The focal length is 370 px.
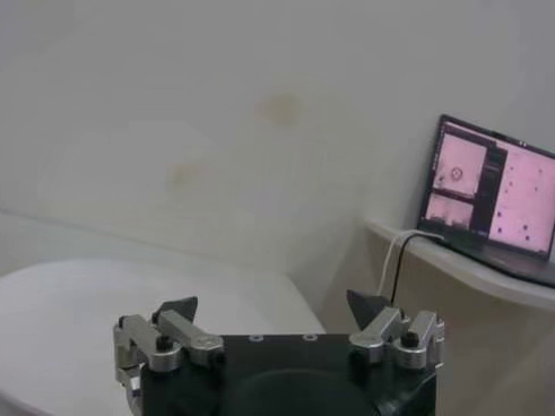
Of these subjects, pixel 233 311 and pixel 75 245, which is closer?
pixel 233 311

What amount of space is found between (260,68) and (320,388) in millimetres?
667

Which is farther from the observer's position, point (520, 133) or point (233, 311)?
point (520, 133)

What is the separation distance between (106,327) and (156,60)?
0.478m

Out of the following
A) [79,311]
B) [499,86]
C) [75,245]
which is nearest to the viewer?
[79,311]

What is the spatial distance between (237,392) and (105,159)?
0.637m

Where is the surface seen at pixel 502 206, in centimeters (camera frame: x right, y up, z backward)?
(50.1, 0.3, -85.6)

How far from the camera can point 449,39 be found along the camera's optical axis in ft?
2.606

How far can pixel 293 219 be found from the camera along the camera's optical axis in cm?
78.1

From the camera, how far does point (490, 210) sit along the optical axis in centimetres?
84.6

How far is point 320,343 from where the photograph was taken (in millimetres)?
163

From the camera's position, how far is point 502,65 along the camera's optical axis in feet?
2.743

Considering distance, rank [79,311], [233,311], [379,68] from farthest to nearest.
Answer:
1. [379,68]
2. [233,311]
3. [79,311]

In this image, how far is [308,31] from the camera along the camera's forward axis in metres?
0.719

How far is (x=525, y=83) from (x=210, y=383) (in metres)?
0.986

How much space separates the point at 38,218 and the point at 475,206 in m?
0.888

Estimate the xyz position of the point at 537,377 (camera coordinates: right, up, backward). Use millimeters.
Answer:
(656, -427, -962)

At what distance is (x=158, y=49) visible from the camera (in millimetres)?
658

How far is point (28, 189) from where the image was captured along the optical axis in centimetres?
64.4

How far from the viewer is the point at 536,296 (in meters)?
0.494

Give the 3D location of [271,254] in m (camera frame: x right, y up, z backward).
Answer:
(-0.013, -0.099, -0.783)

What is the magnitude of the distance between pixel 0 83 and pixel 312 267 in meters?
0.677

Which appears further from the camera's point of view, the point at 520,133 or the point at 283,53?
the point at 520,133
